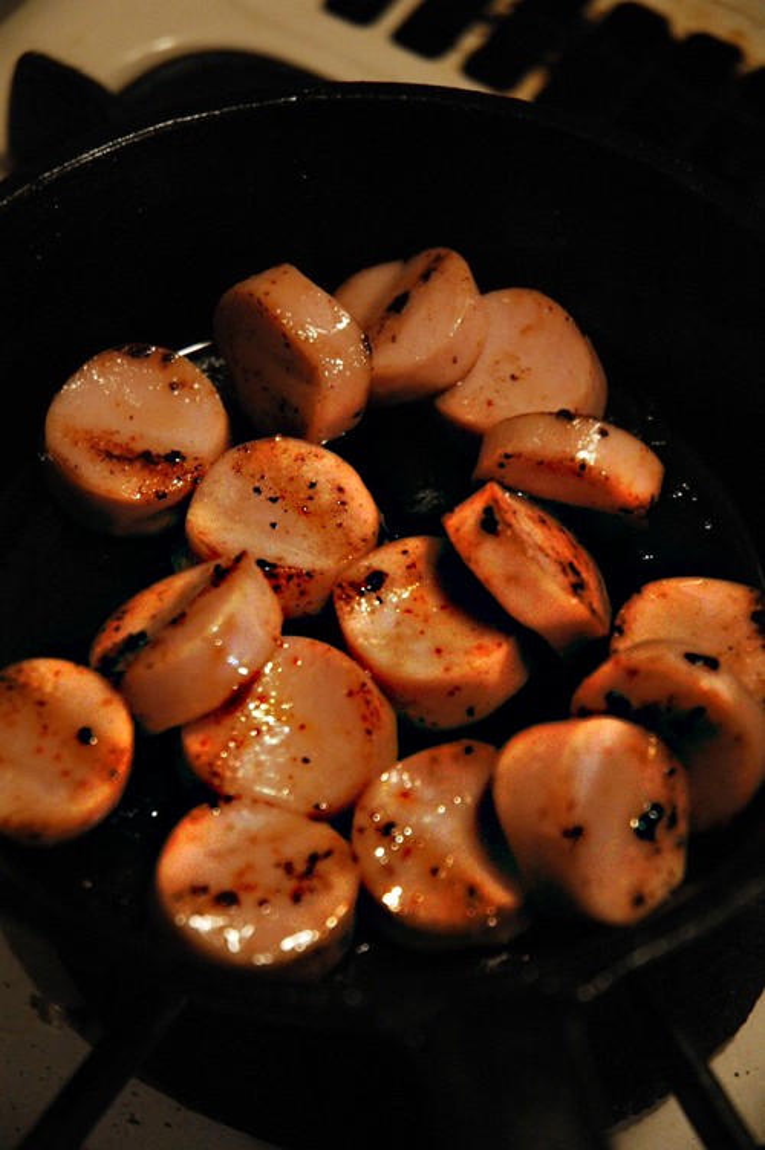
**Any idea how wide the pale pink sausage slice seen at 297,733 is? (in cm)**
4.6

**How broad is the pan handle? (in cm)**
3.1

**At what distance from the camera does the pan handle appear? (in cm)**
28.7

